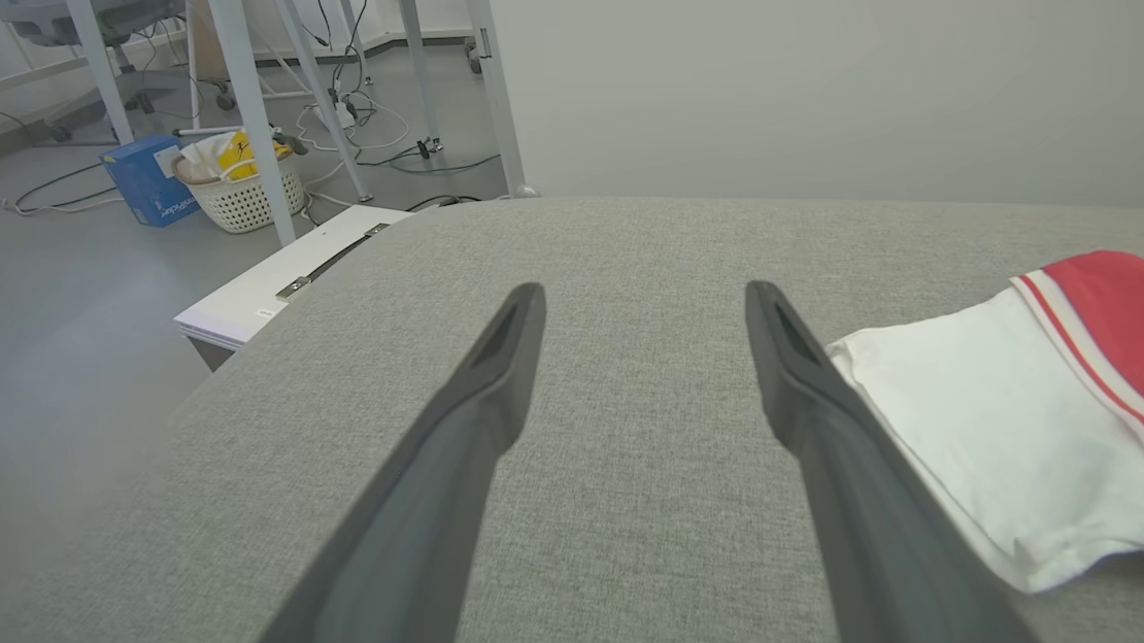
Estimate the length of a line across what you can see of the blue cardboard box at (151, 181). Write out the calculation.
Actual size ~ 21.8 cm
Edge pixels: (137, 140), (166, 224)
Size in pixels = sqrt((166 - 137)**2 + (224 - 140)**2) = 89 px
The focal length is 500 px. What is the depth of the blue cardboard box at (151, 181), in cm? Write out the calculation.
Depth = focal length * actual size / size in pixels = 500 * 21.8 / 89 = 122.5 cm
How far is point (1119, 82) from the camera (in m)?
0.49
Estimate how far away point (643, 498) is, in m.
0.20
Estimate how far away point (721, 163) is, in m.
0.64
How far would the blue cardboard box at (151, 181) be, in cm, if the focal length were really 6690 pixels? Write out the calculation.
Depth = focal length * actual size / size in pixels = 6690 * 21.8 / 89 = 1638.7 cm
